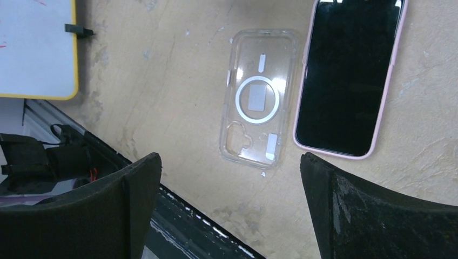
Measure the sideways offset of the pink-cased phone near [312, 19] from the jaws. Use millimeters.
Roughly 78 mm to the right for the pink-cased phone near [312, 19].
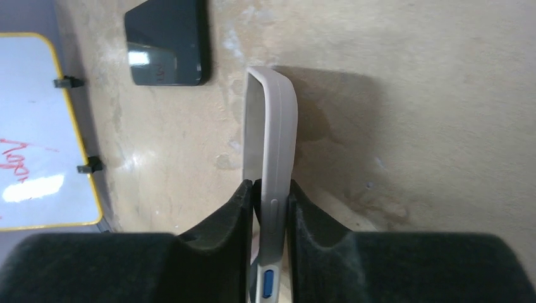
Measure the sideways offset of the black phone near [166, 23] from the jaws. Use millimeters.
Roughly 84 mm to the left for the black phone near [166, 23].
